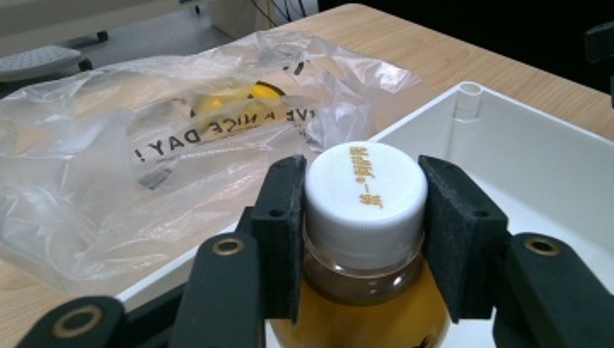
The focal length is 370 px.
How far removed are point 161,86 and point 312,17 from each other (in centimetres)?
35.2

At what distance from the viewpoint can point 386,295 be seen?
3.20 inches

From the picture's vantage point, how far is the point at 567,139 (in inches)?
9.54

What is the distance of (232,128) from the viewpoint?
352 mm

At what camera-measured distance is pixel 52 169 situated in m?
0.217

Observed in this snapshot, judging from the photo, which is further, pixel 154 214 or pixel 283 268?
pixel 154 214

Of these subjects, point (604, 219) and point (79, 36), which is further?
point (79, 36)

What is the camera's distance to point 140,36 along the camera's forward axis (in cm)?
193.2

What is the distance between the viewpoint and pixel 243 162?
0.652ft

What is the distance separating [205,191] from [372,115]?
178 mm

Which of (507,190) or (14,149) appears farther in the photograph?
(507,190)

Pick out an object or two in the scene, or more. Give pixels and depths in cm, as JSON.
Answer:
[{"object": "juice bottle", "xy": [362, 301], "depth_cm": 8.1}]

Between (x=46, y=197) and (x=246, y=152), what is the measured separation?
4.58 inches

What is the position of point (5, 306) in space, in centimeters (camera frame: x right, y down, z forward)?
(-19.7, 8.7, 25.1)

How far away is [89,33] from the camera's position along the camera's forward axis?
124.4 centimetres

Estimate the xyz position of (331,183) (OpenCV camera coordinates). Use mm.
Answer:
(6, 2, 83)

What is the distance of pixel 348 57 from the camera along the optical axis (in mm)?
326
